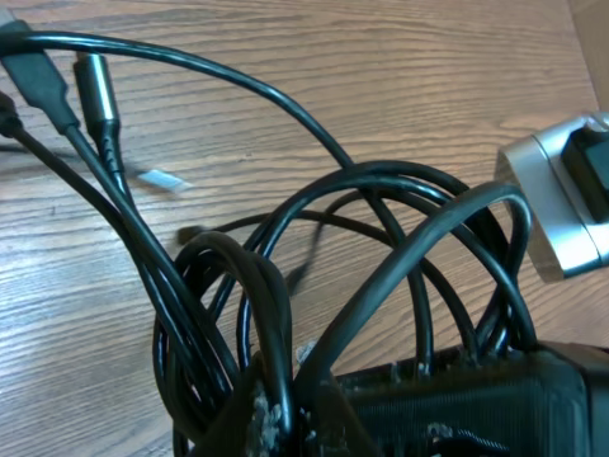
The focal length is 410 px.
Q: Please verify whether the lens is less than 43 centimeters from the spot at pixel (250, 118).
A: yes
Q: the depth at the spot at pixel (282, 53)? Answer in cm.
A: 35.5 centimeters
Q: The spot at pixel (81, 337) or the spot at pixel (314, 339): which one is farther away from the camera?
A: the spot at pixel (314, 339)
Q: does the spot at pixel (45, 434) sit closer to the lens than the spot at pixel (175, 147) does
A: yes
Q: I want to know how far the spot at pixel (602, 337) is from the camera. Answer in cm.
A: 52.5 centimeters
